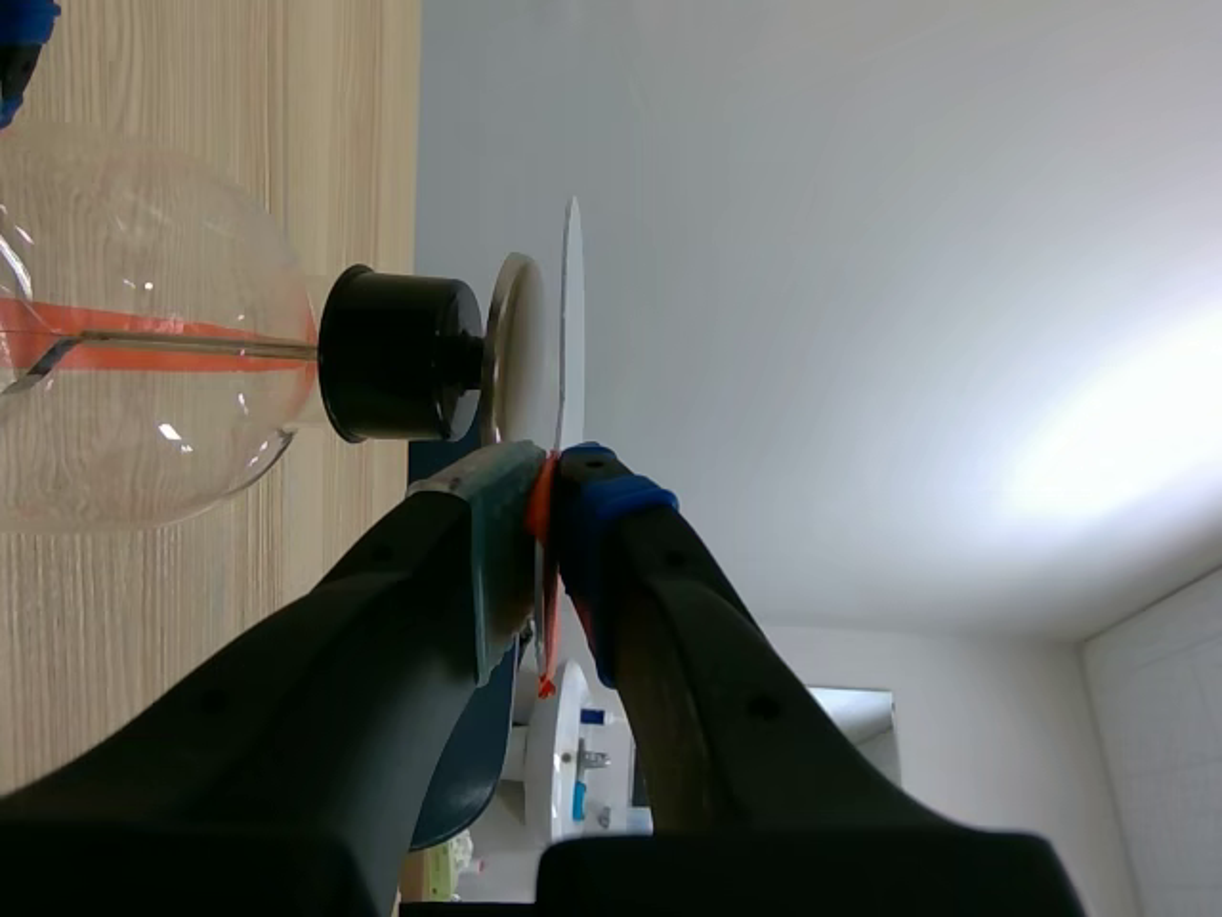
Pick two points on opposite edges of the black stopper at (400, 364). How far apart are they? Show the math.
True span ≈ 3.5 cm
Edges: (400, 276), (400, 438)
Apparent span = 438 - 276 = 162 px
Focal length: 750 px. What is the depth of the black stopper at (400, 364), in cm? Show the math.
Depth = focal length × true span / apparent span = 750 × 3.5 / 162 = 16.2 cm
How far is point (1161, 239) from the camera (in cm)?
112.3
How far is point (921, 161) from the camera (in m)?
1.050
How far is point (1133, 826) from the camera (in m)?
2.194
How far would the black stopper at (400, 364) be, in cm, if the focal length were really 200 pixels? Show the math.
Depth = focal length × true span / apparent span = 200 × 3.5 / 162 = 4.3 cm
